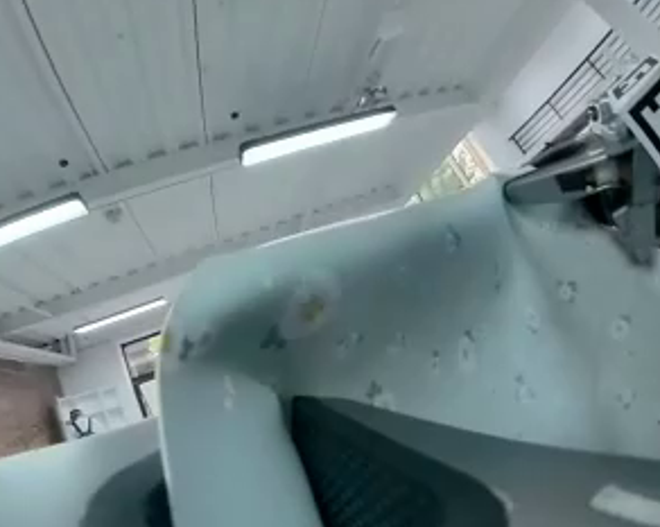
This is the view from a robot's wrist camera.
camera range to the spot at pixel 14,365: 11 ft
the spot at pixel 41,234 distance from the spot at pixel 256,231: 8 ft
d(the spot at pixel 584,213, the spot at pixel 403,66): 9 ft
depth excess of the spot at pixel 100,401 over the spot at pixel 328,168: 3 ft
sensor-to-spot at pixel 584,213 distance: 1 ft
foreground pick, the spot at pixel 41,234 vs the spot at pixel 256,231: the spot at pixel 41,234
